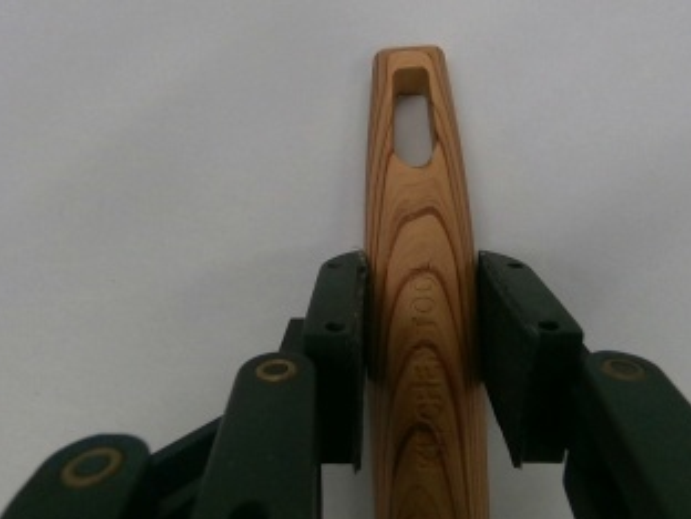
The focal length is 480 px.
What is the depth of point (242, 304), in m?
0.106
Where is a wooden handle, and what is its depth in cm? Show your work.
Location: (428, 424)
Endpoints: (373, 292), (472, 288)
Size in pixels = sqrt((472 - 373)^2 + (292 - 288)^2) = 99 px
Real size ≈ 1.8 cm
Depth = focal length * real size / size in pixels = 480 * 1.8 / 99 = 8.7 cm
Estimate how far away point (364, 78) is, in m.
0.108
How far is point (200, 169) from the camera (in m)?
0.108
